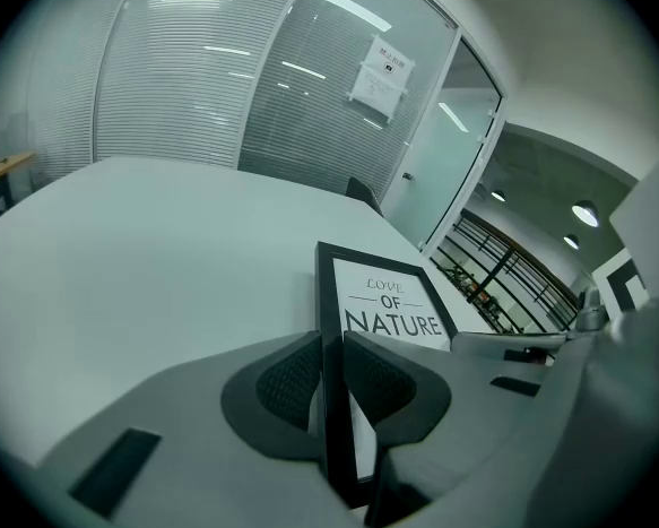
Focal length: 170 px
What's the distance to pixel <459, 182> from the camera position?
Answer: 1583 mm.
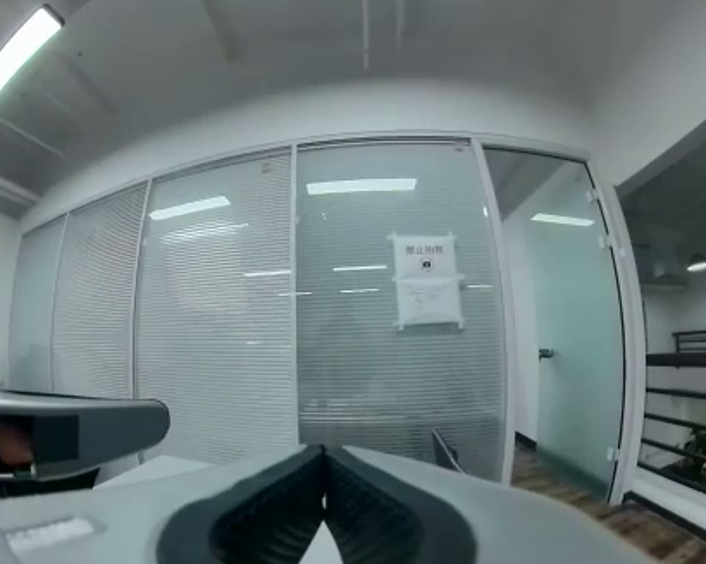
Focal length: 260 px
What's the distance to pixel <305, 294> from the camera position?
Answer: 1418 mm.
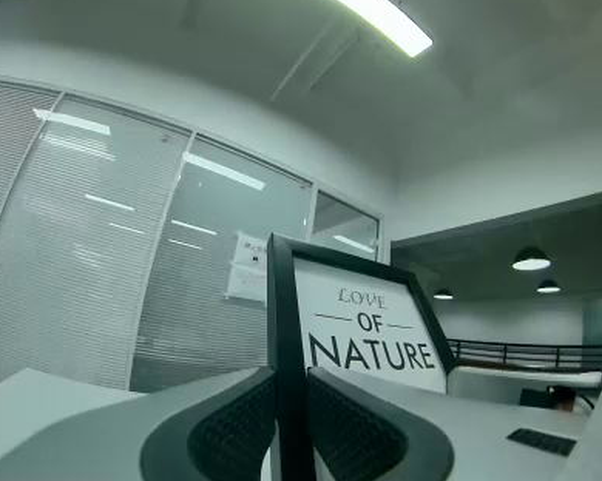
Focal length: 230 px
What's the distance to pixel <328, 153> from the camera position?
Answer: 2492 mm.
